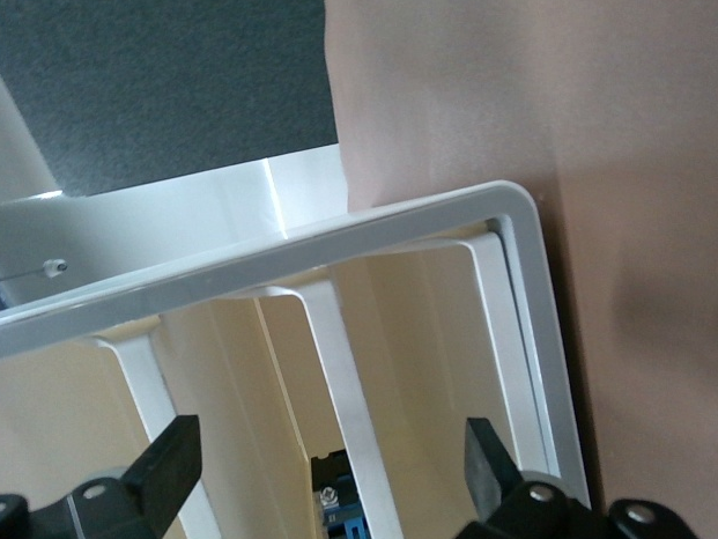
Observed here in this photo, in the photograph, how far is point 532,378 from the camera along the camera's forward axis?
0.18 m

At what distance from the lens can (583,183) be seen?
0.502 ft

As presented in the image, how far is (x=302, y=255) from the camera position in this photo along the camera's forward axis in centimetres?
15.6

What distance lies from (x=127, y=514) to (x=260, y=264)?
3.23 inches

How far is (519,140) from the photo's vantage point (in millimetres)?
185

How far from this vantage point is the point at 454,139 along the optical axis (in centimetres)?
24.5

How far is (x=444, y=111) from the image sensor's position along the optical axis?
0.25 m

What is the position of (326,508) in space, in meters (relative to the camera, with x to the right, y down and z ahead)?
(-0.015, 0.110, 0.205)

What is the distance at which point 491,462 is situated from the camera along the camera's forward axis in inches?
4.74

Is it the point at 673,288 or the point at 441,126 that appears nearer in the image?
the point at 673,288

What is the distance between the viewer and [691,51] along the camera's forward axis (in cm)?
10.5

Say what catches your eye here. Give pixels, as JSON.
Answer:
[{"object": "drawer fronts", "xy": [427, 360]}]

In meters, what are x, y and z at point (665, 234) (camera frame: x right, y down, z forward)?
(0.086, -0.010, 0.124)

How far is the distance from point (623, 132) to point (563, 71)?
0.109 ft

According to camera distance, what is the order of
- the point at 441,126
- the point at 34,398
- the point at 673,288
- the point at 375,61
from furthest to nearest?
the point at 375,61 → the point at 441,126 → the point at 34,398 → the point at 673,288

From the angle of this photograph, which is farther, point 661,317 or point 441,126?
point 441,126

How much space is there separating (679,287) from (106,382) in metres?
0.20

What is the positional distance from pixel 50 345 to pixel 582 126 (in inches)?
7.54
